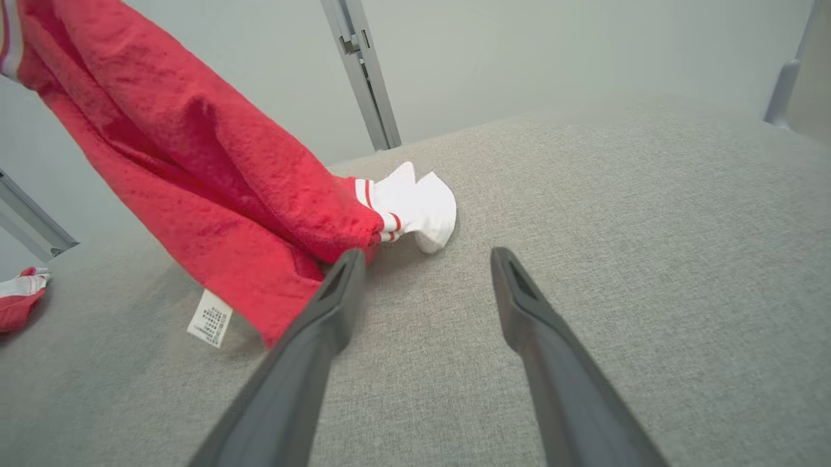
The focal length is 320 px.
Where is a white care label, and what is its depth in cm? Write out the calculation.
Position in the image: (211, 318)
Edge pixels: (202, 340), (221, 299)
Apparent size = √((221 − 202)² + (340 − 299)²) = 45 px
Real size ≈ 2.9 cm
Depth = focal length × real size ÷ apparent size = 320 × 2.9 ÷ 45 = 20.6 cm
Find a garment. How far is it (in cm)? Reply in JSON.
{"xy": [249, 213], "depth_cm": 21.6}
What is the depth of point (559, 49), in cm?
69.6
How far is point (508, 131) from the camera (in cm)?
40.8
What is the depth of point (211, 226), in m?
0.205
